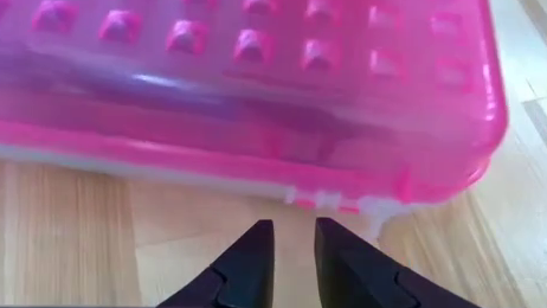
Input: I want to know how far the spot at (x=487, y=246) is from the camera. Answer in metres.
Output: 0.15 metres
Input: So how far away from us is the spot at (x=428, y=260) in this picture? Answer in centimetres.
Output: 14 centimetres
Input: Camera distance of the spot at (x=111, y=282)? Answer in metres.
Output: 0.13 metres
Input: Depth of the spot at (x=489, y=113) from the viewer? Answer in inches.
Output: 4 inches
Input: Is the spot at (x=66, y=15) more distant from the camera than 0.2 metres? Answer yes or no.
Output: no
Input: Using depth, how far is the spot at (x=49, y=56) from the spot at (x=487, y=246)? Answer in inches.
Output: 6 inches
